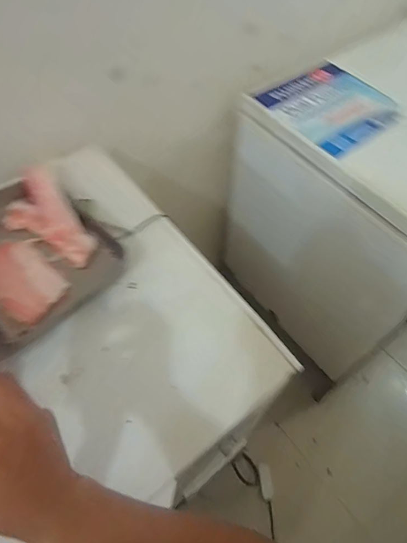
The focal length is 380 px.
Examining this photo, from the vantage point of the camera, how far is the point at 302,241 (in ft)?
4.923

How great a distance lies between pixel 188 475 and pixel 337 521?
2.243 ft

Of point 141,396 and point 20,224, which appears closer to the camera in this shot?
point 141,396

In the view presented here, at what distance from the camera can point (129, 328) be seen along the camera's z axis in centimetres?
62.8

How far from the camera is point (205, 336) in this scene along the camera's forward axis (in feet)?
2.078

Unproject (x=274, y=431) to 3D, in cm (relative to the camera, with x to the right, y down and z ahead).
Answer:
(27.8, 62.7, 150.7)

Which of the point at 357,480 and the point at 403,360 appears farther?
the point at 403,360

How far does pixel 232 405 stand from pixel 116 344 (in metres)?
0.205

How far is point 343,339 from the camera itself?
4.794 feet

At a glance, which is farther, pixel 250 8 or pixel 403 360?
pixel 403 360

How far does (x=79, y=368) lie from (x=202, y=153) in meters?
0.859

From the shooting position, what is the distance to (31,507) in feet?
0.987

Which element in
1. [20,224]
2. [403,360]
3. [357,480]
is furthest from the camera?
[403,360]

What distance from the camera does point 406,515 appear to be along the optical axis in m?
1.313

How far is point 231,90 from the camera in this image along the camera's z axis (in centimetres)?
111.3

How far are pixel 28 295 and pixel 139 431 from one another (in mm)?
295

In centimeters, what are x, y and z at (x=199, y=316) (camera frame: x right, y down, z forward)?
(-0.7, 7.7, 65.3)

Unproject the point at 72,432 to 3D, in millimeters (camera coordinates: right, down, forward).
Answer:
(-188, 230, 551)

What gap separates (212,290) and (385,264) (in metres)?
0.919

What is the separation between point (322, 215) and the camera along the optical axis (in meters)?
1.433

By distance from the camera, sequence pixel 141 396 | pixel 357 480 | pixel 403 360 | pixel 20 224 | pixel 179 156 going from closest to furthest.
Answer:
pixel 141 396, pixel 20 224, pixel 179 156, pixel 357 480, pixel 403 360

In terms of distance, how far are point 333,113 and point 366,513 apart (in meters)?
1.324

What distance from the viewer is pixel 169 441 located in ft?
1.784
